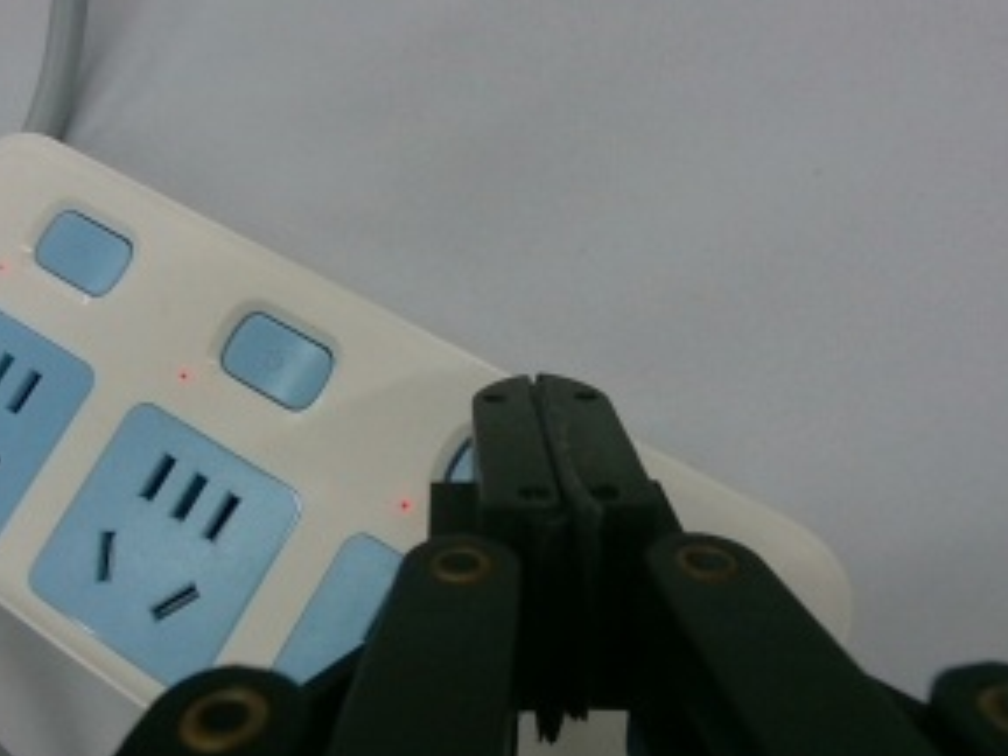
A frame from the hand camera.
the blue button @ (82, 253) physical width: 1.1 centimetres.
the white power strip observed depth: 12.0 centimetres.
